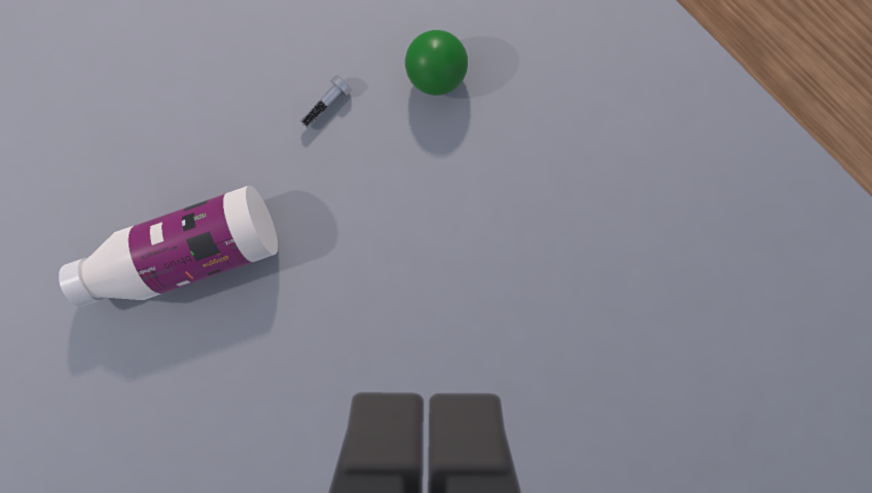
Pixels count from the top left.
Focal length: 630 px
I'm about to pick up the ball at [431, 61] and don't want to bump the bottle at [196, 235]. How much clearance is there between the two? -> 128 mm.
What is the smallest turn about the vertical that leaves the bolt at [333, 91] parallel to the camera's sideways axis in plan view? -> 47 degrees.
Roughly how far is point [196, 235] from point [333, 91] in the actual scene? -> 135 mm.
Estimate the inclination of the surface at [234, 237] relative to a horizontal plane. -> 27 degrees.
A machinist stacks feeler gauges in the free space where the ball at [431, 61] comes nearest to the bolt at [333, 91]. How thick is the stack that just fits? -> 42 mm.
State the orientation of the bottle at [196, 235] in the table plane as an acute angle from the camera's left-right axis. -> 19 degrees.
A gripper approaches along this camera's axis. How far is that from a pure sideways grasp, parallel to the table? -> 82 degrees.
